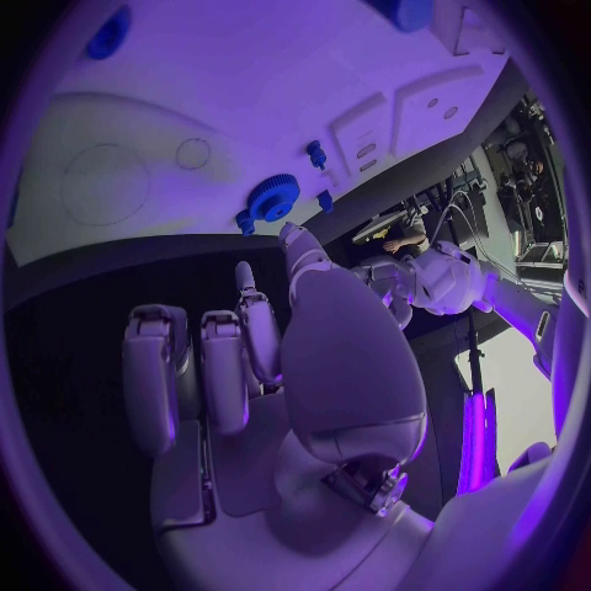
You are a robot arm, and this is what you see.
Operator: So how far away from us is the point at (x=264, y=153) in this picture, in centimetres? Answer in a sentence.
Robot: The picture puts the point at (x=264, y=153) at a depth of 11.5 cm.
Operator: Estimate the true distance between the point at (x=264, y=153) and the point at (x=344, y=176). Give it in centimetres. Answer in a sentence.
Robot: The point at (x=264, y=153) and the point at (x=344, y=176) sit about 13.7 cm from each other.
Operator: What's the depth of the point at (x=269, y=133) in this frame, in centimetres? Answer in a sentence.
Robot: The range from the camera to the point at (x=269, y=133) is 9.7 cm.
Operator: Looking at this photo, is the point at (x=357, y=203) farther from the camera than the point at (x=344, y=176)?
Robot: Yes.
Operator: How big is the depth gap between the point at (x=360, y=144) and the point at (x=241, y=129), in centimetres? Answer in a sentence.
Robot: The extra depth of the point at (x=360, y=144) over the point at (x=241, y=129) is 4.9 cm.
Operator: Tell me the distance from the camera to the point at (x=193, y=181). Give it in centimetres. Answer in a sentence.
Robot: Looking through the camera, the point at (x=193, y=181) is about 10.3 cm away.
